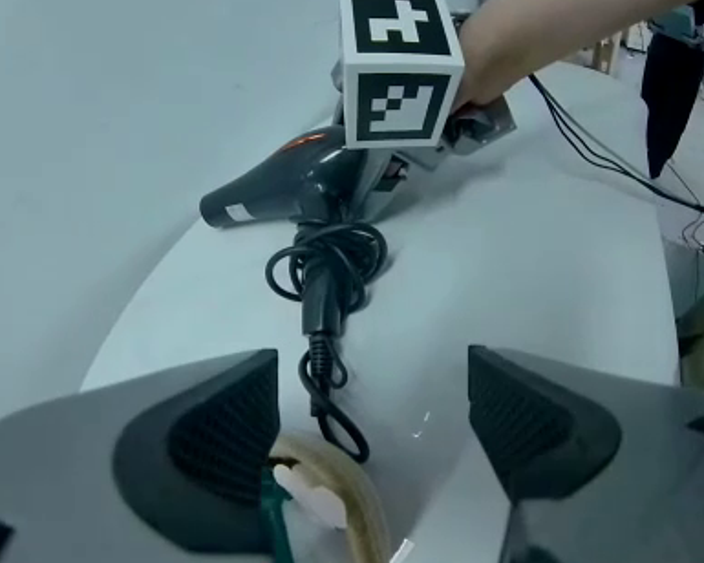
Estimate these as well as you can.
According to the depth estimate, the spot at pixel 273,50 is 32.0 cm from the camera.
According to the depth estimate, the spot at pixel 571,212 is 22.5 cm from the camera.
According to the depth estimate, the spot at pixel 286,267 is 28.1 cm from the camera.
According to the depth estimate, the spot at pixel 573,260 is 20.2 cm from the camera.
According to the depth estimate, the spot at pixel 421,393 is 18.6 cm from the camera.
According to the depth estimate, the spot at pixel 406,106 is 13.5 cm from the camera.
